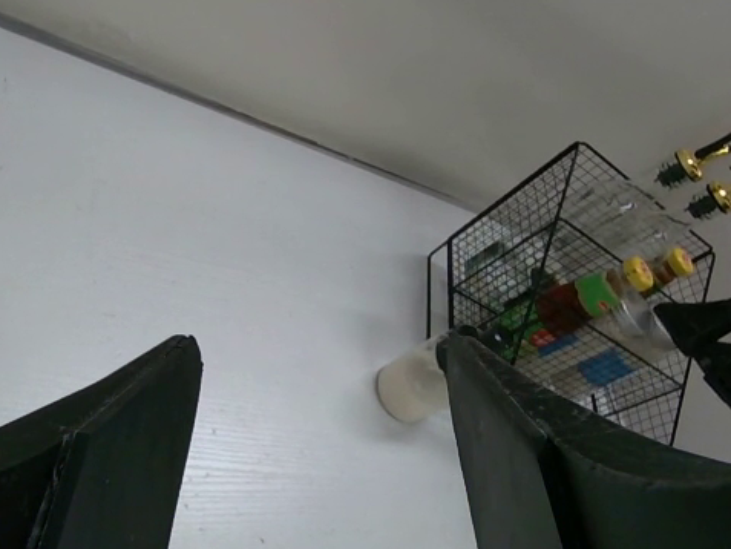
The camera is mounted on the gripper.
Q: I'm trying to figure out if the spot at pixel (238, 440) or the basket at (573, 304) is closer to the camera. Which?
A: Measured from the camera, the closer of the spot at pixel (238, 440) and the basket at (573, 304) is the spot at pixel (238, 440).
Q: Which is the closer of the two, the white jar at (408, 384) or the spot at pixel (544, 198)?
A: Between the white jar at (408, 384) and the spot at pixel (544, 198), the one that comes first in depth is the white jar at (408, 384).
Q: Which one is deeper in the image, the spot at pixel (187, 298) or the spot at pixel (698, 40)?
A: When the spot at pixel (698, 40) and the spot at pixel (187, 298) are compared by camera distance, the farther is the spot at pixel (698, 40).
